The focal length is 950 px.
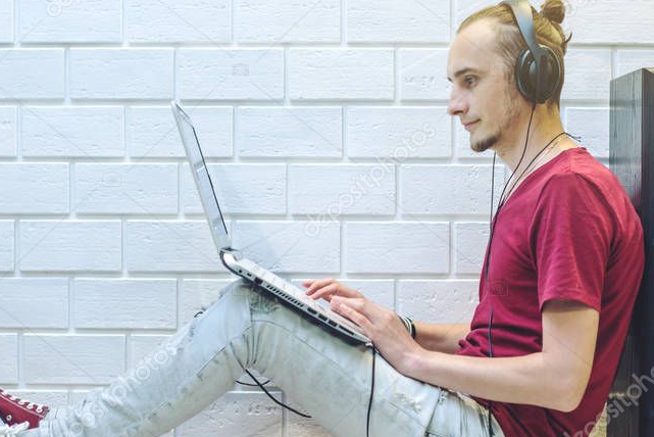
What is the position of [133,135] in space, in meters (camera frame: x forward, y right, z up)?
(2.04, -0.42, 0.18)

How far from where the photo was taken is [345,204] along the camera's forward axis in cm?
204

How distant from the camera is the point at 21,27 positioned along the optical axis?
2.04 m

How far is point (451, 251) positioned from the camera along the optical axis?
2.04 metres

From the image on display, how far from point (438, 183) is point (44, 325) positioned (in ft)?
2.97

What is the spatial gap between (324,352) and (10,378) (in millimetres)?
821

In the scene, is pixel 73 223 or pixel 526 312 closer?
pixel 526 312

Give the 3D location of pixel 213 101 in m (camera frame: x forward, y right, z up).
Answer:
(2.04, -0.24, 0.25)

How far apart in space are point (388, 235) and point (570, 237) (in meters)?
0.58

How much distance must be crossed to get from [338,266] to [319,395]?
47 centimetres

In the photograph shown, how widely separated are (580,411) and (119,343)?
3.19 ft

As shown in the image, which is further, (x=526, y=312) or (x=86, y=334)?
(x=86, y=334)

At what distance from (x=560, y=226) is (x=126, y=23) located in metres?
1.05

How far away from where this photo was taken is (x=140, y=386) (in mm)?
1602

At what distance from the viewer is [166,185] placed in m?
2.04

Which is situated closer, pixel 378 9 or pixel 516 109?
pixel 516 109

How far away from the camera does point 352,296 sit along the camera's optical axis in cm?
181

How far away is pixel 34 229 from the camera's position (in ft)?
6.70

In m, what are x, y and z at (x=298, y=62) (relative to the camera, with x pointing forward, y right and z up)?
(2.04, -0.06, 0.33)

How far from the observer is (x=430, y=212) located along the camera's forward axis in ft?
6.71

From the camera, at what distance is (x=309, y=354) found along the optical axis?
160cm
